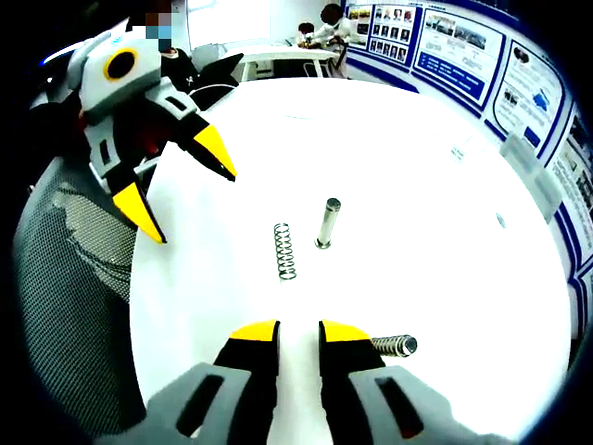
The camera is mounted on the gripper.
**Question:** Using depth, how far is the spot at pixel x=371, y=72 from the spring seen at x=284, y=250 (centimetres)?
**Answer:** 375.6 cm

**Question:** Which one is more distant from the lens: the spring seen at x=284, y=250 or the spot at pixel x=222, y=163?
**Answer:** the spring seen at x=284, y=250

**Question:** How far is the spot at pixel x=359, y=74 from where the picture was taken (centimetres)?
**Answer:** 272.0 cm

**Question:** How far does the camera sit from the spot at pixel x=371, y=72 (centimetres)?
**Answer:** 242.8 cm

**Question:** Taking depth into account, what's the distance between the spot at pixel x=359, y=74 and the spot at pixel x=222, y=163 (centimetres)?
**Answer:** 404.5 cm

